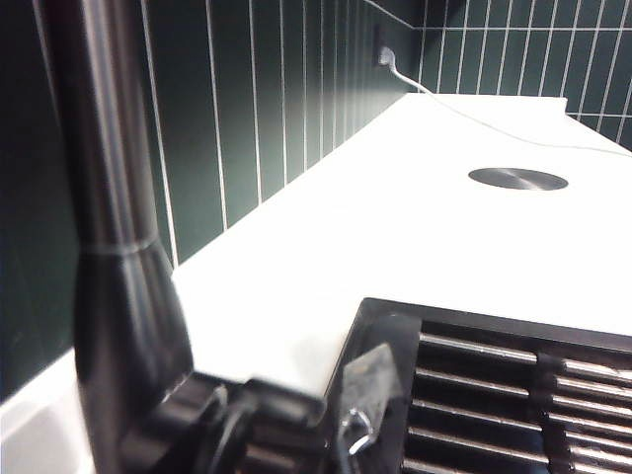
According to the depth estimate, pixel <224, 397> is fifteen centimetres from the camera.
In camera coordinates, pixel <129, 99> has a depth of thirteen centimetres.
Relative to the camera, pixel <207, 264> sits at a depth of thirty-five centimetres.
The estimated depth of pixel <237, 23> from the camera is thirty-seven centimetres.
